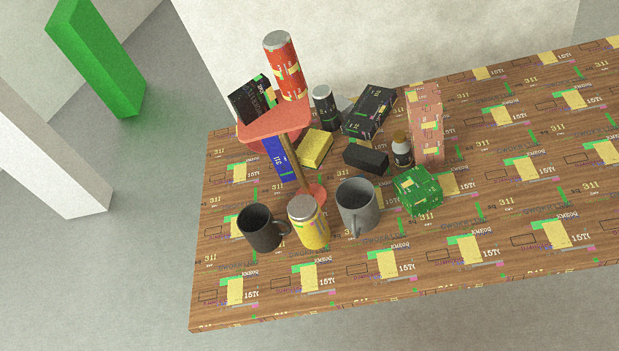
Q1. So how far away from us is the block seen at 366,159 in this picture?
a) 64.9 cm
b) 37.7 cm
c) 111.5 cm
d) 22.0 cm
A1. c) 111.5 cm

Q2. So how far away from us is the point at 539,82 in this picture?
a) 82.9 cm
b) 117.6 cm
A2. b) 117.6 cm

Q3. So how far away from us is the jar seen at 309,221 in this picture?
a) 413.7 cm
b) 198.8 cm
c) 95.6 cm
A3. c) 95.6 cm

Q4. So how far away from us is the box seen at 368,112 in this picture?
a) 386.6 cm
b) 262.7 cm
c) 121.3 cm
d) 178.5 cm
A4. c) 121.3 cm

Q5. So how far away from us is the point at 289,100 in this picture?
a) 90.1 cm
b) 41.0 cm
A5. a) 90.1 cm

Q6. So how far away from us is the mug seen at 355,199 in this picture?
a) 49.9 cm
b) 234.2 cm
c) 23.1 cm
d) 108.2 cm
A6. d) 108.2 cm

